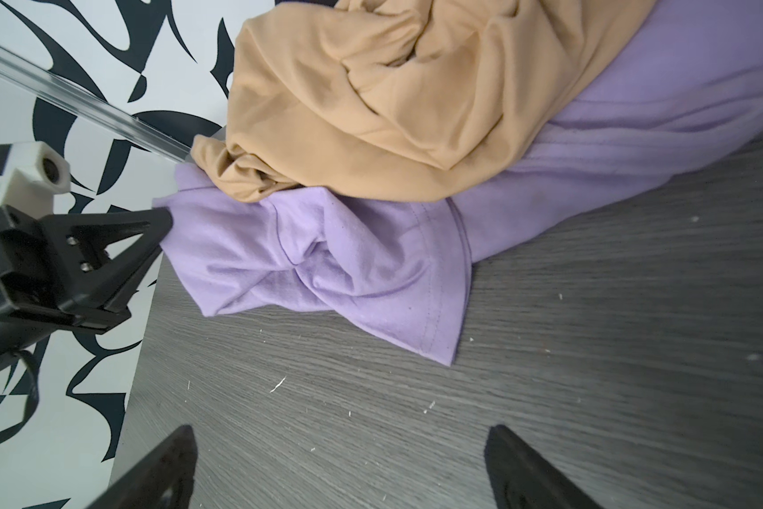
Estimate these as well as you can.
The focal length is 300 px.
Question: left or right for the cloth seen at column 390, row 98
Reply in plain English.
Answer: Relative to the gripper, the cloth seen at column 390, row 98 is on the right.

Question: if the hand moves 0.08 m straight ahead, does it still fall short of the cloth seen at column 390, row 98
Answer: yep

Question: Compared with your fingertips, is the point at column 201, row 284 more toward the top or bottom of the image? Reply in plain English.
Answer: The point at column 201, row 284 is closer to the top edge than the fingertips.

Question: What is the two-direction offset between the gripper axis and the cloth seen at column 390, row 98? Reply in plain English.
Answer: The in-plane displacement from the gripper axis to the cloth seen at column 390, row 98 amounts to 0.026 m right and 0.092 m up.

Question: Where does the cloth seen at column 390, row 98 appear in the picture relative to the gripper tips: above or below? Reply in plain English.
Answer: The cloth seen at column 390, row 98 appears above the gripper tips in the picture.

